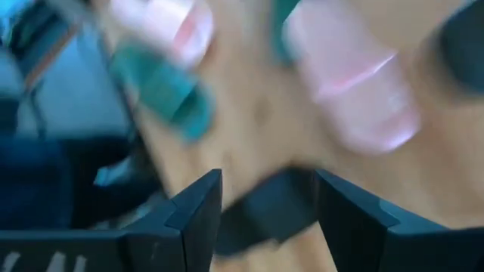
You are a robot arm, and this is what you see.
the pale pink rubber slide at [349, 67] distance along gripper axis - 30 centimeters.
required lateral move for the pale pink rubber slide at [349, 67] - Right.
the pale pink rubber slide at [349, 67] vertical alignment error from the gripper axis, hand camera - 2 centimeters up.
